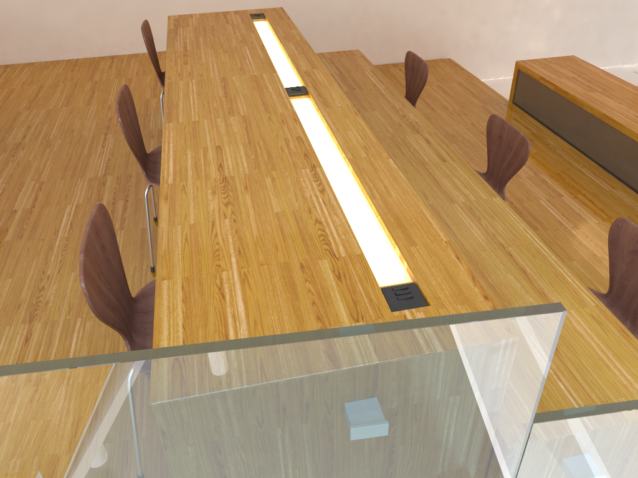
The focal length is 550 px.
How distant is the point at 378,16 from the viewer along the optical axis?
5307 millimetres

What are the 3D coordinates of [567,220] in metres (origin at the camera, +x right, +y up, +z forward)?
(1.42, 0.11, 3.17)

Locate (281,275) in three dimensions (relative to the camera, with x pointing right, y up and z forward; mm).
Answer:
(-91, -89, 1349)

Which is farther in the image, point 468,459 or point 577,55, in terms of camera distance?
point 577,55

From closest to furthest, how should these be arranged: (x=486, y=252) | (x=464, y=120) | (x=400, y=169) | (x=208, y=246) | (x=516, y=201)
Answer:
(x=208, y=246), (x=486, y=252), (x=400, y=169), (x=516, y=201), (x=464, y=120)

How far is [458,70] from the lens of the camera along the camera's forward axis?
5.36 metres

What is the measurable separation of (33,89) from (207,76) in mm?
2447

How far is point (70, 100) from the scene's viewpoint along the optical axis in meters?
4.08

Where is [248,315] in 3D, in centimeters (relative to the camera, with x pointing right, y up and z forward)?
(-16, -17, 124)

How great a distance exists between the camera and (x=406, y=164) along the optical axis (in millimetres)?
2485

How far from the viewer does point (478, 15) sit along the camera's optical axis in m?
5.50

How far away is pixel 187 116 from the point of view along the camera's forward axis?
2.20 meters

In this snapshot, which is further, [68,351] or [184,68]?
[184,68]

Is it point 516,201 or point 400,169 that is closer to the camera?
point 400,169

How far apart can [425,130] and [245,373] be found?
209cm

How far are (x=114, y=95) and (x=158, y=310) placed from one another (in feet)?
11.0

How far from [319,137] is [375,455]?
1227 mm

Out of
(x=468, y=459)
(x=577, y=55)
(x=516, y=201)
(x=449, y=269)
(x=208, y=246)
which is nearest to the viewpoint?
(x=468, y=459)

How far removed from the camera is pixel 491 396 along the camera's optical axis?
1091 millimetres

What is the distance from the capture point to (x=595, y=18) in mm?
5795

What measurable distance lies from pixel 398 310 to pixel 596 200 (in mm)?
2595

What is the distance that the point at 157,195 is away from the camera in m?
2.90

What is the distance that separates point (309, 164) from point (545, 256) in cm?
87
